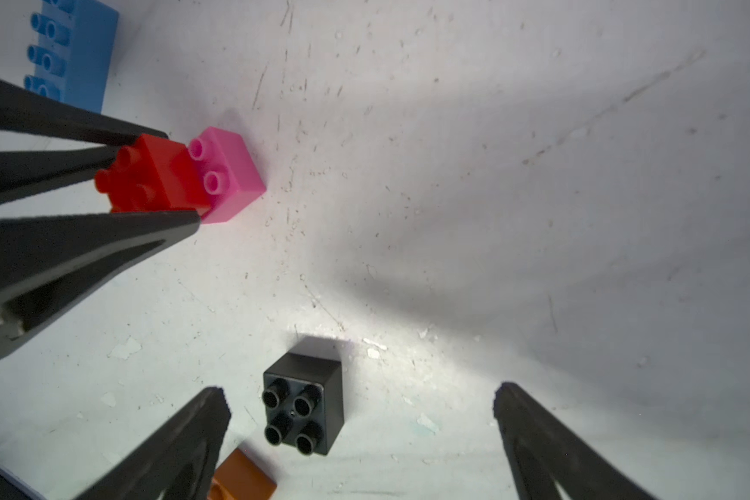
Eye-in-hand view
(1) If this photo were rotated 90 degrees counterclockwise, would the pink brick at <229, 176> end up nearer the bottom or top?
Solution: Bottom.
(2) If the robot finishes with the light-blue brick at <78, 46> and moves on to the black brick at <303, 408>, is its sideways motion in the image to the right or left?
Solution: Right.
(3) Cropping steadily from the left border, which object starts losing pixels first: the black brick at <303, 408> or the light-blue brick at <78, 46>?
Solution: The light-blue brick.
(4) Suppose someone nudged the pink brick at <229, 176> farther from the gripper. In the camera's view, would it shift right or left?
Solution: Left.
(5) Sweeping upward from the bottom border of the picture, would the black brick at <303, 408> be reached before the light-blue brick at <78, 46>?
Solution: Yes.
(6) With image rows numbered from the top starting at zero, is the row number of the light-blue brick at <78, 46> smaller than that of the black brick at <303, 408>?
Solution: Yes.
